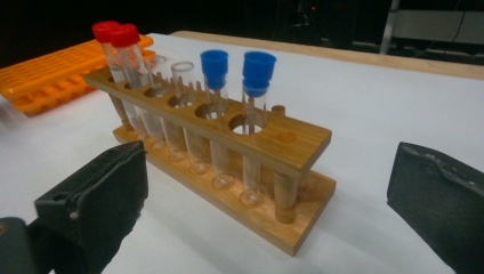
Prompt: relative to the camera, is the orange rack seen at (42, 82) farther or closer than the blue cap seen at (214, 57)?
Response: Farther

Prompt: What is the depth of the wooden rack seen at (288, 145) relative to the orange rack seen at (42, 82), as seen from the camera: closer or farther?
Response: Closer

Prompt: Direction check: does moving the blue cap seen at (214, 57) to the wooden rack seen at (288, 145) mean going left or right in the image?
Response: Right

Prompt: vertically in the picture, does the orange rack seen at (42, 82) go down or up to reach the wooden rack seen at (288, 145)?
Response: Down

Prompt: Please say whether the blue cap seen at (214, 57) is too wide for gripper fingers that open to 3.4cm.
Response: No

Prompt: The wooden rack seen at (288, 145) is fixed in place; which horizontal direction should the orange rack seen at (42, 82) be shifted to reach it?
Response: Right

